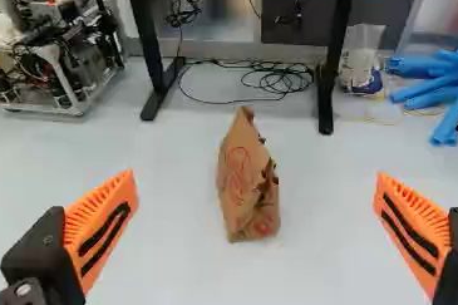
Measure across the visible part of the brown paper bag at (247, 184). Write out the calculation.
Actual size ≈ 44.3 cm
Edges: (235, 114), (256, 238)
Size in pixels = √((256 − 235)² + (238 − 114)²) = 126 px
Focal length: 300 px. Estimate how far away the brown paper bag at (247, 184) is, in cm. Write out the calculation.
Depth = focal length × actual size / size in pixels = 300 × 44.3 / 126 = 105.5 cm
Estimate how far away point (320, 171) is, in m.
1.267
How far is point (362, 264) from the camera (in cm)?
98.3
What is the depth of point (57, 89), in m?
1.418
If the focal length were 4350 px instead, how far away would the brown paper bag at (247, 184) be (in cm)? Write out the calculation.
Depth = focal length × actual size / size in pixels = 4350 × 44.3 / 126 = 1529.4 cm
